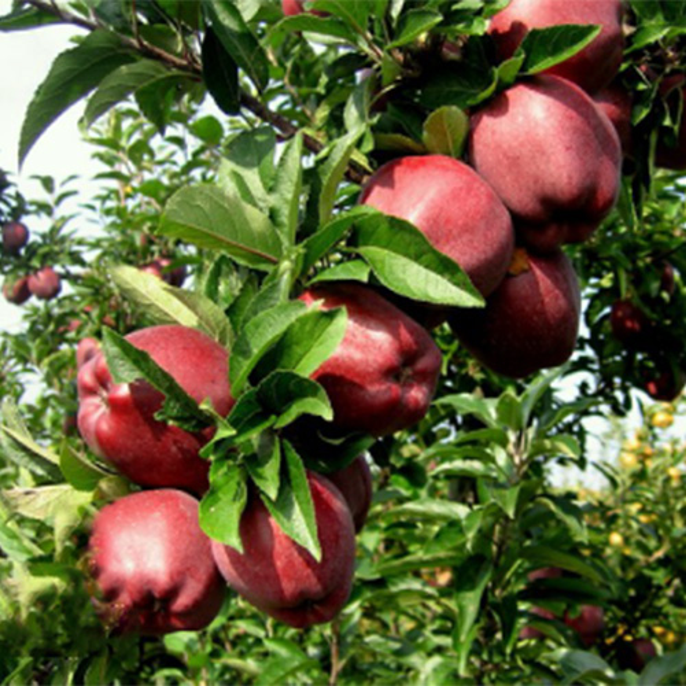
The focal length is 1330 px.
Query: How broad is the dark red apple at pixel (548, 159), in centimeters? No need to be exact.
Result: Measured across, the dark red apple at pixel (548, 159) comes to 8 centimeters.
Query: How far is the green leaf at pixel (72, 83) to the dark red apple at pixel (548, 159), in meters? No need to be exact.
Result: From the green leaf at pixel (72, 83) to the dark red apple at pixel (548, 159) it is 0.24 meters.
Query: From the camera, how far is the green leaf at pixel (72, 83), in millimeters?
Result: The camera is separated from the green leaf at pixel (72, 83) by 654 millimeters.
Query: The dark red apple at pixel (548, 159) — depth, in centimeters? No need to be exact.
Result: The dark red apple at pixel (548, 159) lies at roughly 62 centimeters from the camera.
